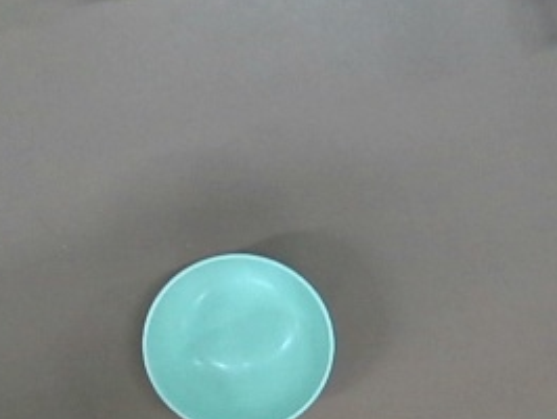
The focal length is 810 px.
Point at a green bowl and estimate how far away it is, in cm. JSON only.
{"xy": [235, 342], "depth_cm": 61.4}
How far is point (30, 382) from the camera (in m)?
0.619
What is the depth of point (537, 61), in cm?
58.2
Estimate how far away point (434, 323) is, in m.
0.621
